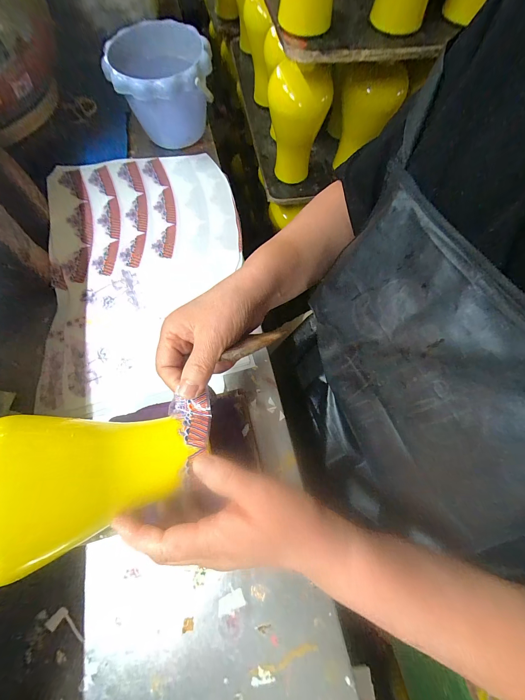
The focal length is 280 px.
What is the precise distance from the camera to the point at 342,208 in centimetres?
32.3

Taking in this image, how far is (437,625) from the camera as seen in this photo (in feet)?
0.651

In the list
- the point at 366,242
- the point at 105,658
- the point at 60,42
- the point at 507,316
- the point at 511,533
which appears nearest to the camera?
the point at 507,316

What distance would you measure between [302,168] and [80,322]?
0.527 meters

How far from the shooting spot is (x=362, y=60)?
0.361m

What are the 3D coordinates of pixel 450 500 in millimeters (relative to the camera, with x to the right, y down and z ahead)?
(138, 110, 207)

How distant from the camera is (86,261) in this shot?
42.3 cm

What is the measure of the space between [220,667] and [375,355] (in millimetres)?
333

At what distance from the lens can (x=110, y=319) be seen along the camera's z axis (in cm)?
38.9

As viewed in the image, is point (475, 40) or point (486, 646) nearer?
point (475, 40)

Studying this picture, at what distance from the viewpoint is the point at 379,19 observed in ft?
1.282

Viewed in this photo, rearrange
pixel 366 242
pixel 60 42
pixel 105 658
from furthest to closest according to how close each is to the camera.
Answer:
pixel 60 42 > pixel 105 658 > pixel 366 242

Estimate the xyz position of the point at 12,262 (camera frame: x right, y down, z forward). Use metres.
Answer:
(-0.309, -0.108, 0.350)

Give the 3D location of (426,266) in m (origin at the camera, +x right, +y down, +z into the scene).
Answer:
(0.115, -0.059, 0.199)

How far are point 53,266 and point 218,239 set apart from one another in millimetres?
234

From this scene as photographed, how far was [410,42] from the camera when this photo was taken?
35.3 cm

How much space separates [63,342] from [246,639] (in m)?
0.398

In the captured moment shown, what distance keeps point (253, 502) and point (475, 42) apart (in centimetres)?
33.0

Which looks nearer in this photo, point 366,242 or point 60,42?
point 366,242

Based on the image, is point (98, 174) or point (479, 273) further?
point (98, 174)

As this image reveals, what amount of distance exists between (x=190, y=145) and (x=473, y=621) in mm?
696

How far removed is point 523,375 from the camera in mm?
162

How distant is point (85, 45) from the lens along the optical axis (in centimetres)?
43.9
